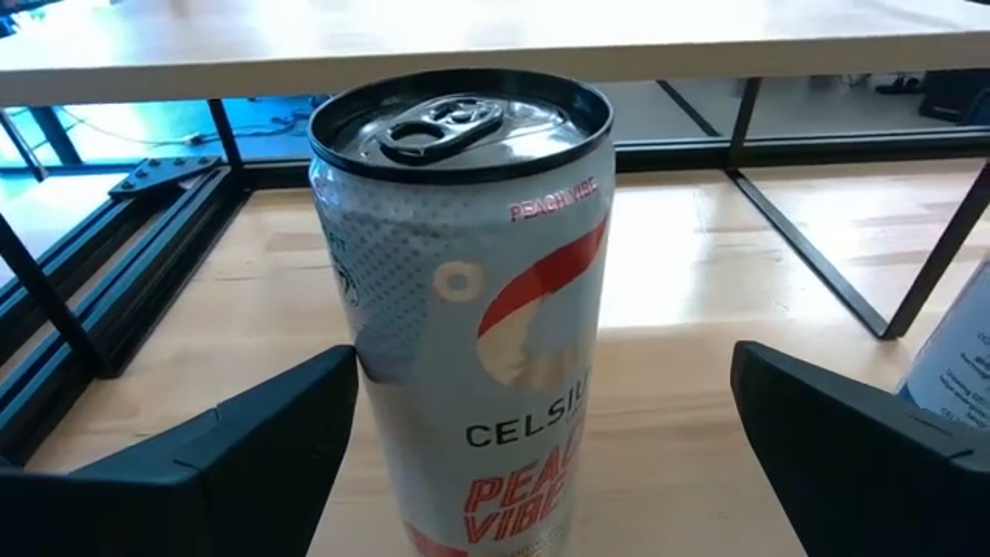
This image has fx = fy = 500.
Projected onto the approach axis, the distance from the fingertips to the thin black post at (78, 338) comes to 114 millimeters.
You point straight at the canned beverage at (461, 172) after moving 16 millimeters to the left and 45 millimeters up.
Measured sideways from the fingers, the position of the thin black post at (78, 338) is 209 millimeters to the left.
